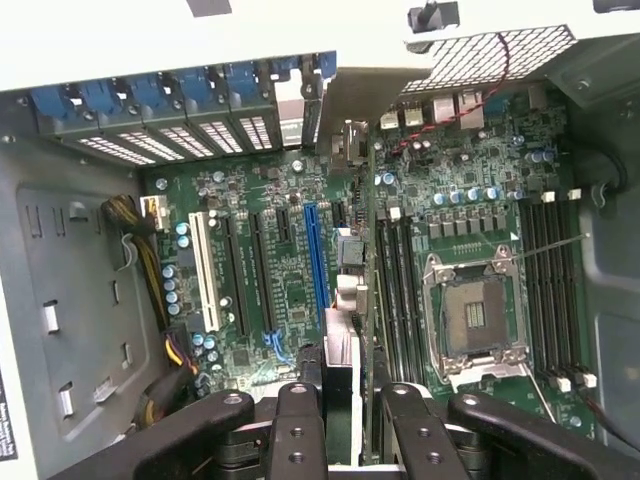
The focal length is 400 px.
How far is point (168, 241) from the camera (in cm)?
29.1
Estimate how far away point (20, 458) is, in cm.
15.0
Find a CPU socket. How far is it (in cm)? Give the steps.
Location: (470, 315)
Edge pixels: (468, 262), (482, 377)
Apparent size = √((482 - 468)² + (377 - 262)²) = 116 px
True size ≈ 8.8 cm
Distance = focal length × true size / apparent size = 400 × 8.8 / 116 = 30.3 cm
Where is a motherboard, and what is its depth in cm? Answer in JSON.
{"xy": [275, 290], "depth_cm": 29.7}
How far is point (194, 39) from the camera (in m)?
0.141
